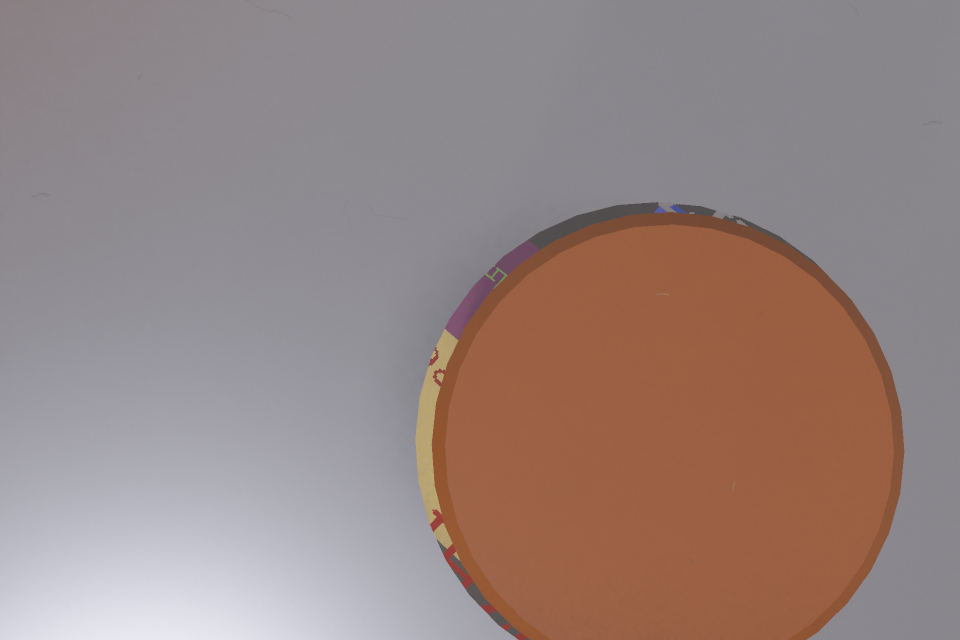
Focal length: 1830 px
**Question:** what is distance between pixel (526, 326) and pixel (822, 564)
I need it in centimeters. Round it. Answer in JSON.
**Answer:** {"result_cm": 6}

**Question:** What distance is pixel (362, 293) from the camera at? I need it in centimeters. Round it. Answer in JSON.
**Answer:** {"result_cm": 40}

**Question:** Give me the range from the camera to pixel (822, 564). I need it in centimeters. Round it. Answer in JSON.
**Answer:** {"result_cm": 27}

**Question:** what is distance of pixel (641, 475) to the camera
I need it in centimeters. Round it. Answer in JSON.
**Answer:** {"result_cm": 27}

